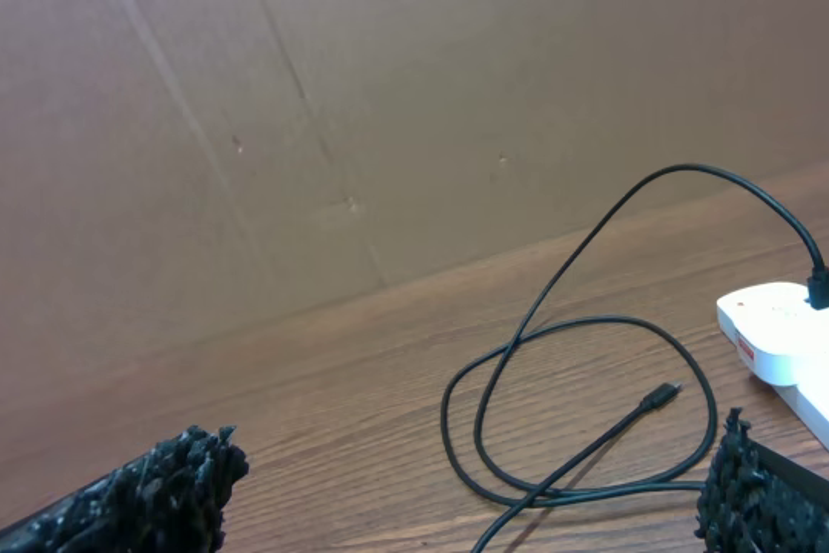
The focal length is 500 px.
the connector at 823,283 side relative to gripper (left/right): right
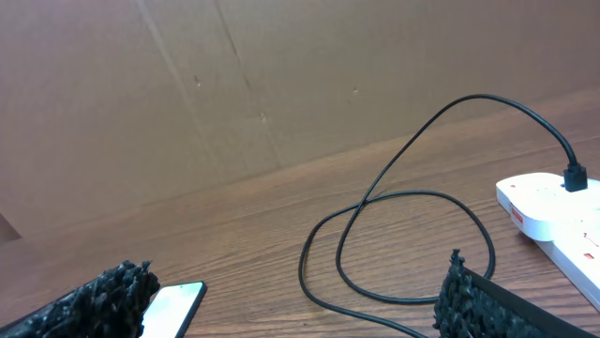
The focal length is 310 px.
the connector at 576,174 side relative to gripper (left/right): right
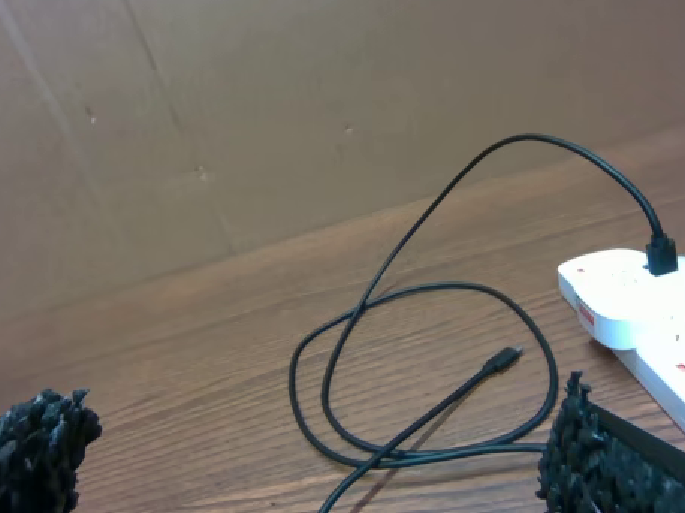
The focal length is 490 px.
the connector at 661,249 side relative to gripper (left/right): right
